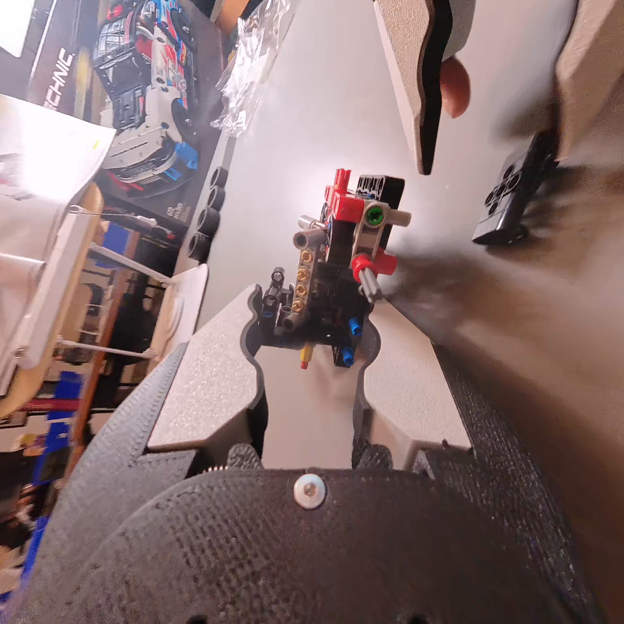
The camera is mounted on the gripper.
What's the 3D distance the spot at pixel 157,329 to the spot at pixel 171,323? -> 0.102 metres.
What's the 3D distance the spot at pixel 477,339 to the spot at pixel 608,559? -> 0.074 metres.
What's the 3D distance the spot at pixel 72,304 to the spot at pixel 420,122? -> 1.859 metres.
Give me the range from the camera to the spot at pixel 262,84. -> 0.415 metres.
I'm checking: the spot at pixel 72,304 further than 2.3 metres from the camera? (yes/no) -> No.
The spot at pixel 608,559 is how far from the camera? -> 0.078 metres.
